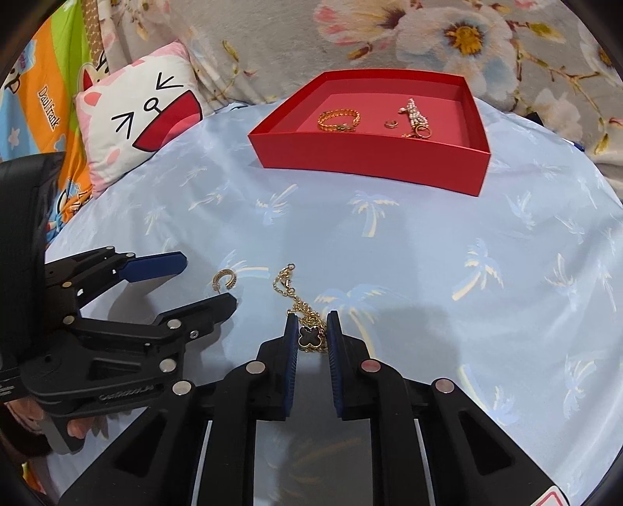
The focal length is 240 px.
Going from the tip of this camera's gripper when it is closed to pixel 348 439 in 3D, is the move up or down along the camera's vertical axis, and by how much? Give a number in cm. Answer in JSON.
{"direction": "down", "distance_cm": 4.9}

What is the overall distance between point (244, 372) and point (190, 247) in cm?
16.3

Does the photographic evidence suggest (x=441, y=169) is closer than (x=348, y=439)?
No

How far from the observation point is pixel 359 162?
8.19 inches

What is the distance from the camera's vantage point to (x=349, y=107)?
315 millimetres

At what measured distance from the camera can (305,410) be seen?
10.5 cm

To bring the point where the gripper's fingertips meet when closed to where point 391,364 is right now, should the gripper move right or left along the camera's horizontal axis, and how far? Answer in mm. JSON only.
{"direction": "right", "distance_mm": 40}

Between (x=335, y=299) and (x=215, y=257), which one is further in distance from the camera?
(x=215, y=257)

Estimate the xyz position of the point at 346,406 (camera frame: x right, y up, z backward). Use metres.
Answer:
(0.010, -0.043, -0.061)

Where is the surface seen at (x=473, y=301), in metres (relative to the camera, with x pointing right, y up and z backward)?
(0.100, -0.025, -0.125)

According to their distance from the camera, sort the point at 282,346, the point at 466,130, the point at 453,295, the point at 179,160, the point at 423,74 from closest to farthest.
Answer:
the point at 282,346, the point at 453,295, the point at 466,130, the point at 423,74, the point at 179,160

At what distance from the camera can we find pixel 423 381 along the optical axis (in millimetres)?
104

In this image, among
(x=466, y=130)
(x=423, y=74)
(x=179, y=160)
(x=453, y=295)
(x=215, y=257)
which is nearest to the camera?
(x=453, y=295)

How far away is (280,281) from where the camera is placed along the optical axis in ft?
0.52

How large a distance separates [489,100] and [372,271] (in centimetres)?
42.9

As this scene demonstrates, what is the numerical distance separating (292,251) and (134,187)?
0.38 m

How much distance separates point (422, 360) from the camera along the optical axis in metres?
0.11

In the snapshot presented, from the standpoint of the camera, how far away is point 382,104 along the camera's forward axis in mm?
303

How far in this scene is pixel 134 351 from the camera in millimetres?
80

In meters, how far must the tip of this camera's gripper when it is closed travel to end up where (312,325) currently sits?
0.006

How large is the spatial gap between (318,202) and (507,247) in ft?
0.54

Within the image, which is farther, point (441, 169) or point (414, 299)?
point (441, 169)

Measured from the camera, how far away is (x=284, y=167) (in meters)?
0.26

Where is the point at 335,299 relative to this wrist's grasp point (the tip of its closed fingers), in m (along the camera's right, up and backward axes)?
(0.012, 0.014, -0.015)

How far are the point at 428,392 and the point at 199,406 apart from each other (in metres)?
0.07

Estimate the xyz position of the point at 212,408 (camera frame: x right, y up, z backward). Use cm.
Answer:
(-3.2, -4.6, -6.1)

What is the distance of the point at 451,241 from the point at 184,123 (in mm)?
577
